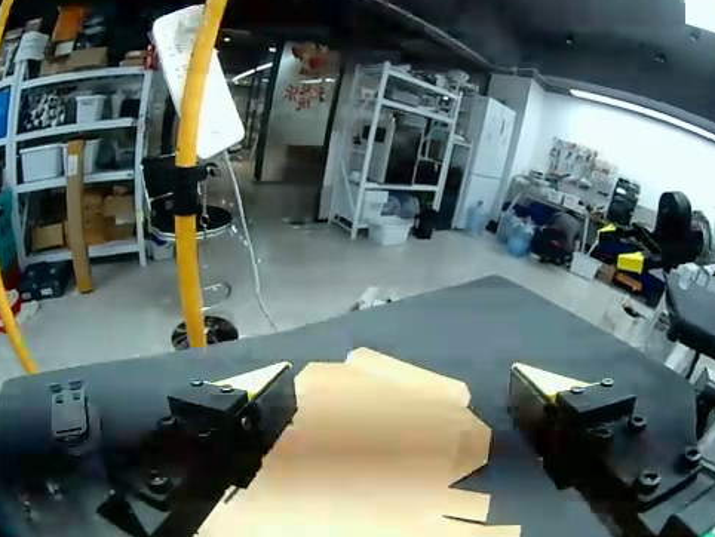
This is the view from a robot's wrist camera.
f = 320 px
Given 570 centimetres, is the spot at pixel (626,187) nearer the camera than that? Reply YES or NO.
YES
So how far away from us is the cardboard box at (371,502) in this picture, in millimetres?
Approximately 246 millimetres.
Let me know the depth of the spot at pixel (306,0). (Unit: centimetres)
Roughly 271.8 centimetres.
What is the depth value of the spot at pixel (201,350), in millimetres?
Roughly 409 millimetres.
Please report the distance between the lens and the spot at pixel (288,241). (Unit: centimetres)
Roughly 287.1 centimetres.
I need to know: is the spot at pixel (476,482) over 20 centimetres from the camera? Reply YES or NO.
YES
